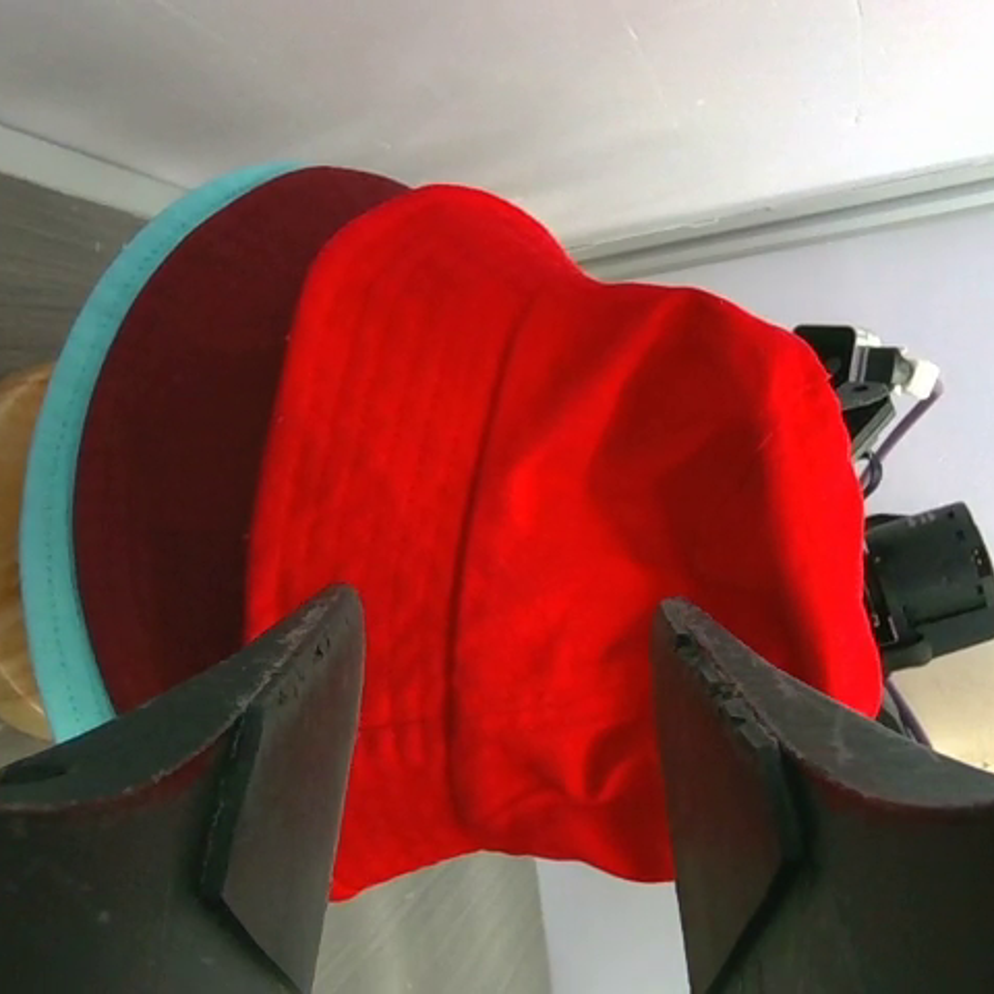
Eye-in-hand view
1. If the teal brim at pixel (x=63, y=539) stays put and the red hat at pixel (x=549, y=458) is nudged so they separate, which way is the red hat at pixel (x=549, y=458) nudged, left or right, as the camera sees it?
right
2. Looking from the camera, where would a wedge on the teal brim at pixel (x=63, y=539) stop it from drifting sideways into the red hat at pixel (x=549, y=458), right or left?
right
